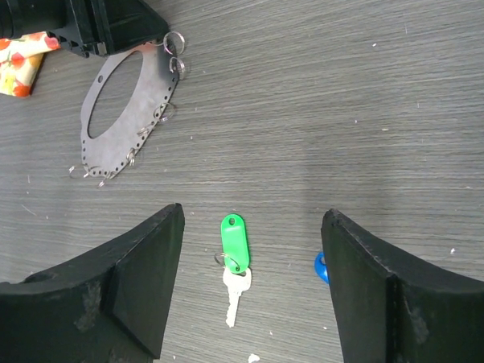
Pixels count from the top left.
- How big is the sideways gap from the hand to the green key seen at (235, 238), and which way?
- Left 1.6 cm
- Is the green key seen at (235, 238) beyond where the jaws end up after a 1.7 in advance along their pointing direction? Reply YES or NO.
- YES
